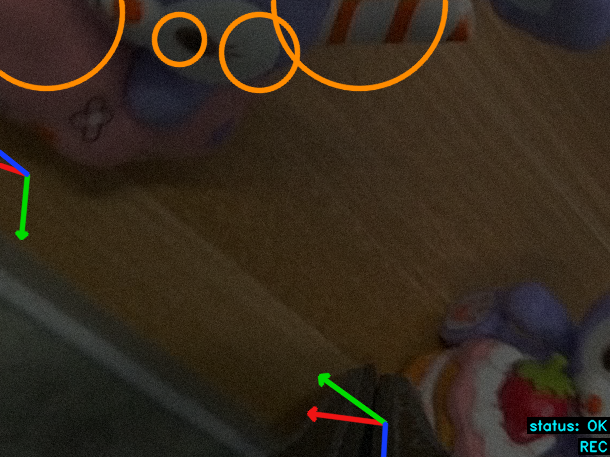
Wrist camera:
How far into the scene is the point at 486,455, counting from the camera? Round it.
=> 0.14 metres or so.
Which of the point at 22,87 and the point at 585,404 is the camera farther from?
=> The more distant is the point at 585,404.
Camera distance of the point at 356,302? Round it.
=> Depth: 0.16 metres.
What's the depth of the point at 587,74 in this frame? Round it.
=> The point at 587,74 sits about 0.23 metres away.
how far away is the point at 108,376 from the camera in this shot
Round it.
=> Estimated at 0.14 metres.
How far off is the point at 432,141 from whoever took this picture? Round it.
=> Its depth is about 0.18 metres.
